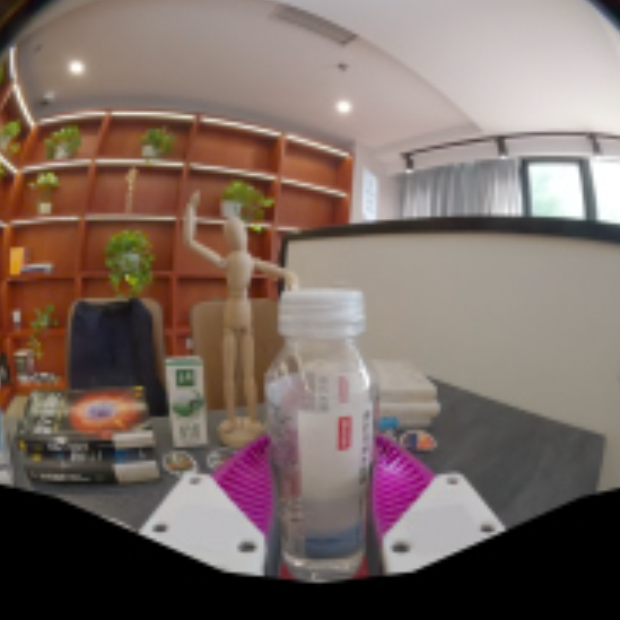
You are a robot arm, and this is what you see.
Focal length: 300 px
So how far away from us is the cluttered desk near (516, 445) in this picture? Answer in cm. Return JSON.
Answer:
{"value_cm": 37.8}
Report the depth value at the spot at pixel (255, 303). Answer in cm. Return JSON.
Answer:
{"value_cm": 108.3}
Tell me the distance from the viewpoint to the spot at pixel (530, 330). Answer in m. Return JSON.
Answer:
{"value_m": 0.510}
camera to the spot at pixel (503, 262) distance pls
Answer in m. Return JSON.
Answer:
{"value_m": 0.563}
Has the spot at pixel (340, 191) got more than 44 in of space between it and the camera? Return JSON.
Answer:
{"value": true}
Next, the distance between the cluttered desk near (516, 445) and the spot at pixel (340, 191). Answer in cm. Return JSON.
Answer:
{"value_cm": 276.7}
